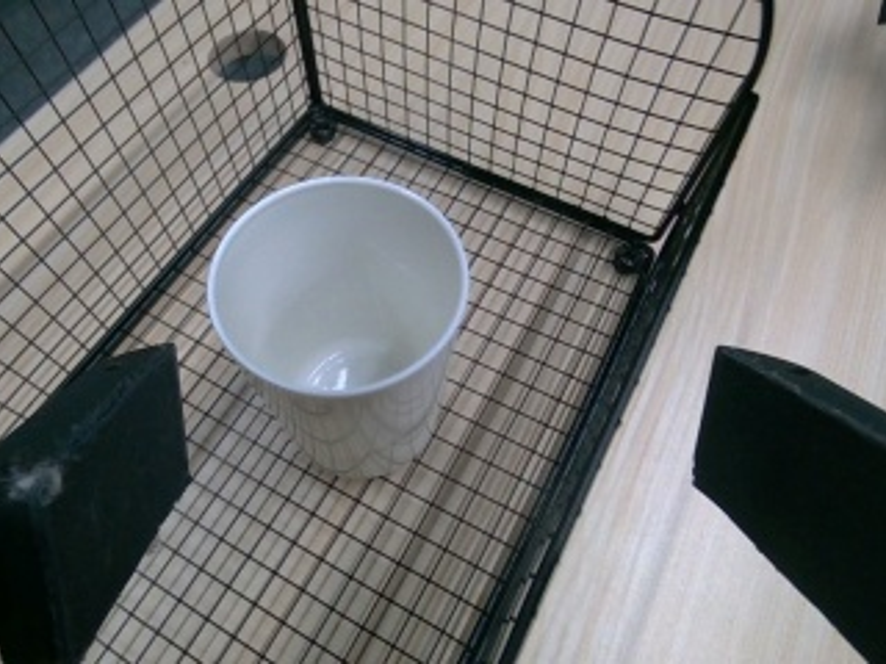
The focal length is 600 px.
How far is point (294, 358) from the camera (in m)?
0.26
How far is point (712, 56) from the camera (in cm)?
36.8
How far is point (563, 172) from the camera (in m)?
0.32
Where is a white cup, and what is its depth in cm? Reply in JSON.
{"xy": [344, 325], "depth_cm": 26.2}
